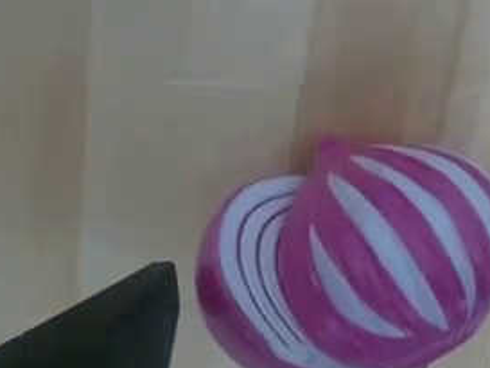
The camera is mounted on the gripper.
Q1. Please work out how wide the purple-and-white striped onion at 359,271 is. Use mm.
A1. ~59 mm.

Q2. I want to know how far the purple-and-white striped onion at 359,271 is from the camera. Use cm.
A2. ~10.1 cm.

